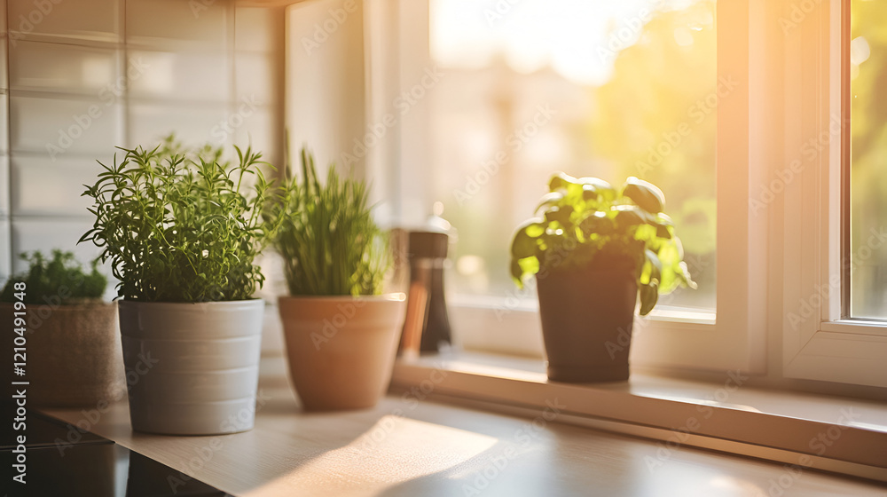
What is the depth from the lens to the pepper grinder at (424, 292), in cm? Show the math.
Edges: (432, 231), (424, 354)
Physical span across the view ≈ 22.0 cm
Span in the image = √((432 − 424)² + (354 − 231)²) = 123 px
Focal length ≈ 780 px
Distance = focal length × physical span ÷ span in the image = 780 × 22.0 ÷ 123 = 139.5 cm
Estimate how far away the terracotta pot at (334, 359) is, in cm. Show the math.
Edges: (278, 309), (406, 309)
Physical span across the view ≈ 18.7 cm
Span in the image = 406 − 278 = 128 px
Distance = focal length × physical span ÷ span in the image = 780 × 18.7 ÷ 128 = 114.0 cm
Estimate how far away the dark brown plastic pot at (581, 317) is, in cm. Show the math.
Edges: (590, 266), (589, 384)
Physical span across the view ≈ 15.7 cm
Span in the image = √((590 − 589)² + (384 − 266)²) = 118 px
Distance = focal length × physical span ÷ span in the image = 780 × 15.7 ÷ 118 = 103.8 cm
